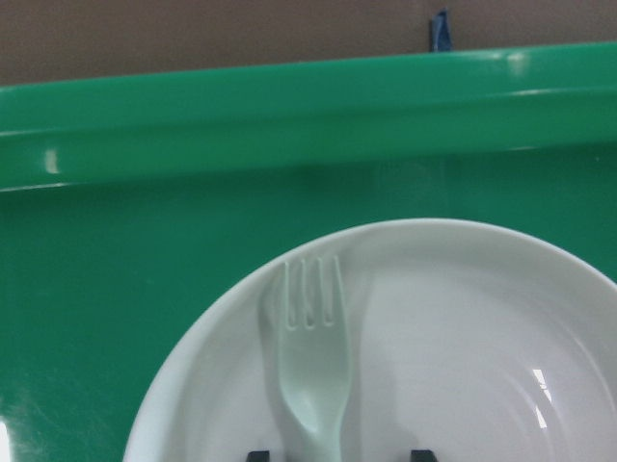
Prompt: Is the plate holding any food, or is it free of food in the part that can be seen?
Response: The visible part of the plate is free of food.

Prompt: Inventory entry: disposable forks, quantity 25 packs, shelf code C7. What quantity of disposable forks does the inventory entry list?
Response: 25 packs

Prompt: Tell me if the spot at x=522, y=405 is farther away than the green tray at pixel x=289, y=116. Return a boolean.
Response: true

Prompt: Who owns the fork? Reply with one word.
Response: Unknown

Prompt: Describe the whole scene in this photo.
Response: A pale fork lies on a round white plate, which sits in a green tray with a raised rim. Beyond the tray is a brownish surface with a small dark blue piece on it, and two dark tips show at the bottom edge of the photo.

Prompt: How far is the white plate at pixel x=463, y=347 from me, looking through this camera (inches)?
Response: about 6.0 in

